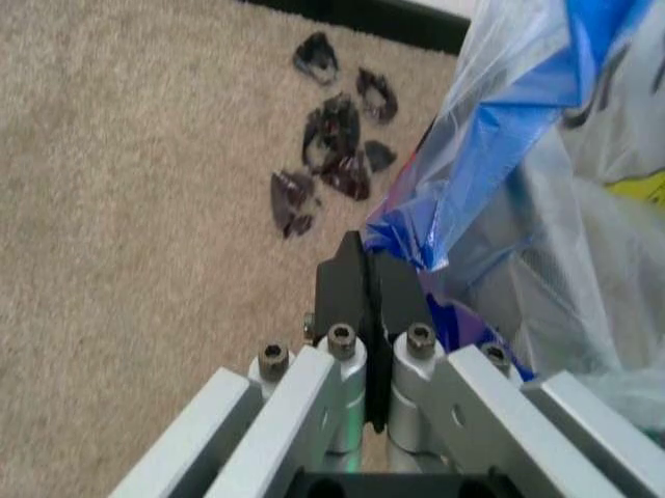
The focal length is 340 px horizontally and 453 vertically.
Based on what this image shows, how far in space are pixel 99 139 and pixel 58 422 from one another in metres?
0.203

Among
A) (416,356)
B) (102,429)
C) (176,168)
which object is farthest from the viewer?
(176,168)

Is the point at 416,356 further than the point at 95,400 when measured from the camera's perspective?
No

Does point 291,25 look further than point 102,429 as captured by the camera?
Yes

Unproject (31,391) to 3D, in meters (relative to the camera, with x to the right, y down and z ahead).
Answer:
(-0.249, 0.089, 0.280)

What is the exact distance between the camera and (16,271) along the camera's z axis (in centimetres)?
29.3

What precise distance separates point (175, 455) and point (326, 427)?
3.2cm

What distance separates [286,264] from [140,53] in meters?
0.242

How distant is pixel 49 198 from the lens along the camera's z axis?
314 mm

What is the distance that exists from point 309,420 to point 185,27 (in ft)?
1.435

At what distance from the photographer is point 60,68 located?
34.6 cm

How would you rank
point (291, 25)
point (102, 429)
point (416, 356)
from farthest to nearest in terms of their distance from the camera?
1. point (291, 25)
2. point (102, 429)
3. point (416, 356)

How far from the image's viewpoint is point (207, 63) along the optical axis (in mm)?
401

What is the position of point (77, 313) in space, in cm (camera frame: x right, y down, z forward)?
(-22.8, 4.4, 30.2)

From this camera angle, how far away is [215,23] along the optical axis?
0.416 m

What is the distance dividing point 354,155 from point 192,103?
0.197 meters

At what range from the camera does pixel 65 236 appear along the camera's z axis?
1.024 feet

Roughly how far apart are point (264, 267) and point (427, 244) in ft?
0.864

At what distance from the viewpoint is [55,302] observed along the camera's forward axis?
29.8 centimetres

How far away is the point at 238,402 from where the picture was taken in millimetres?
74

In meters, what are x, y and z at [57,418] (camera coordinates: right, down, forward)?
(-0.229, 0.107, 0.281)

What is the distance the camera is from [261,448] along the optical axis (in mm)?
60

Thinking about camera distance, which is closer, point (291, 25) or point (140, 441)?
point (140, 441)
